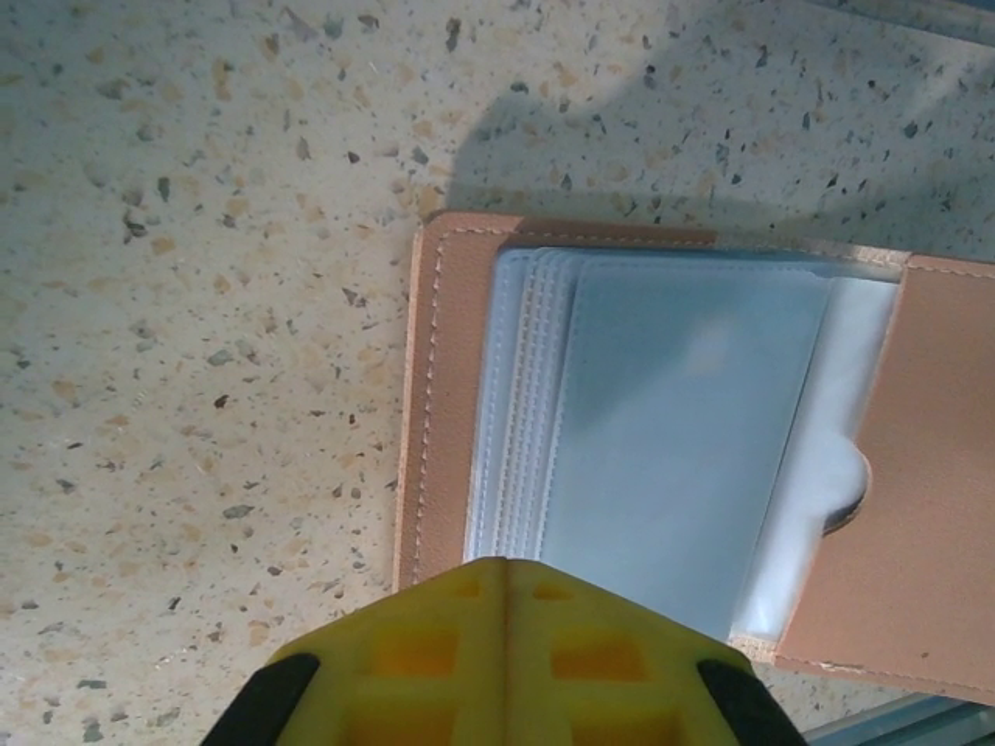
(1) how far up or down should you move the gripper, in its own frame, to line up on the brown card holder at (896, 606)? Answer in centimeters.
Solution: 4.2cm down.
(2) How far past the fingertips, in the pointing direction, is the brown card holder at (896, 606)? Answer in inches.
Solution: ~1.4in.
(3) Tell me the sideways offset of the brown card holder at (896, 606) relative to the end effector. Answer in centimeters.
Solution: 9.3cm to the right.
